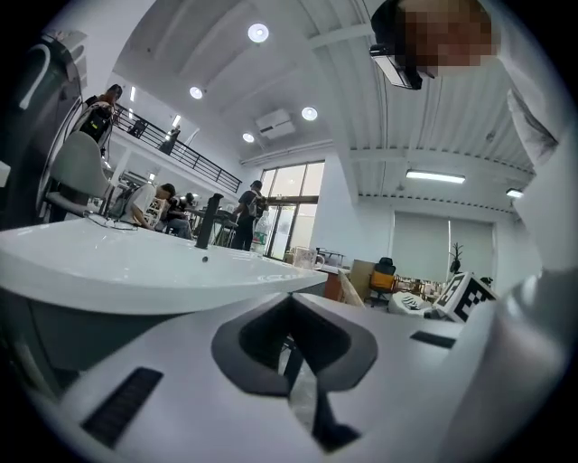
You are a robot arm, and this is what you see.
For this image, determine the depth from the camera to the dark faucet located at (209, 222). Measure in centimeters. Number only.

41.9

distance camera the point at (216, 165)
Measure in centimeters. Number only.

529.5

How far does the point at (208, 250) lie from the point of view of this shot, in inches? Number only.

16.6

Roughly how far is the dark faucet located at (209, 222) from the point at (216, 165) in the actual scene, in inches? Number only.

250.7

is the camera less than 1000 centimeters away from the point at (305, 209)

yes

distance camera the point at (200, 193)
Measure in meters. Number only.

5.494

